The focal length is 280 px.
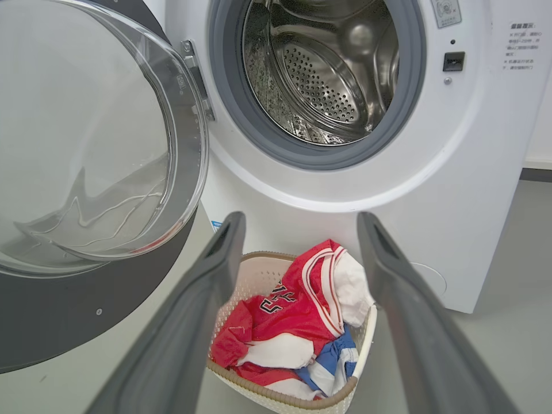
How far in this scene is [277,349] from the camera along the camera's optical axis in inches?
19.07

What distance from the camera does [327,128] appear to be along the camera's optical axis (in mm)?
855

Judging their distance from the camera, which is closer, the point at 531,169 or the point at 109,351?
the point at 109,351

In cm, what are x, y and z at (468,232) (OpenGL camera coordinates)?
(30.3, -3.9, -42.4)

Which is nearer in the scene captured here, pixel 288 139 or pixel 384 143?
pixel 384 143

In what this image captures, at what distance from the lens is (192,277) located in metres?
0.08

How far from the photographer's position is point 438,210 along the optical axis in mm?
426

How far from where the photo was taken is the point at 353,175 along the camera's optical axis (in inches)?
19.00

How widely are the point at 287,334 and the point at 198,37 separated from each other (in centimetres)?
53.4

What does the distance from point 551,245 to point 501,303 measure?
0.807 feet

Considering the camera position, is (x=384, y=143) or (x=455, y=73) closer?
(x=455, y=73)

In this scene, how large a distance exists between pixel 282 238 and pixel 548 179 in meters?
0.88

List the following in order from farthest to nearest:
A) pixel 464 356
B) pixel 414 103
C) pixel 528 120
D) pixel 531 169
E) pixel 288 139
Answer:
pixel 531 169, pixel 288 139, pixel 414 103, pixel 528 120, pixel 464 356

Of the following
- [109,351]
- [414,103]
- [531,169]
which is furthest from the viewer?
[531,169]

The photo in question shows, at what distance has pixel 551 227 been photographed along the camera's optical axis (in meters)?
0.68

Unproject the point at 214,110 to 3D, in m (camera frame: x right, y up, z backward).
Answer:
(-0.117, 0.185, -0.544)

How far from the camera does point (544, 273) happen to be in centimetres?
58.4

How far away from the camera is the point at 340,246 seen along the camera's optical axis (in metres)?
0.55

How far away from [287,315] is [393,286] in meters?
0.52

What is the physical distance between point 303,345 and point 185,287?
457 millimetres

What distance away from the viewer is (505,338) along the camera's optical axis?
49.8 cm

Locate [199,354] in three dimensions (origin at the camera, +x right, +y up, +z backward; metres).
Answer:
(-0.019, -0.036, -0.070)

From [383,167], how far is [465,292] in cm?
29.1
